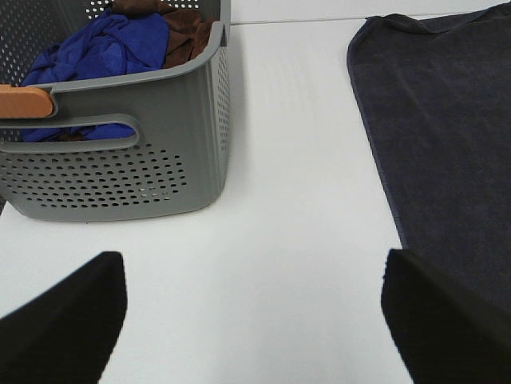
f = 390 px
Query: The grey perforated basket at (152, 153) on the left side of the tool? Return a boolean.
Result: True
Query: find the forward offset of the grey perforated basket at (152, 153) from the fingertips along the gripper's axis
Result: 23.4 cm
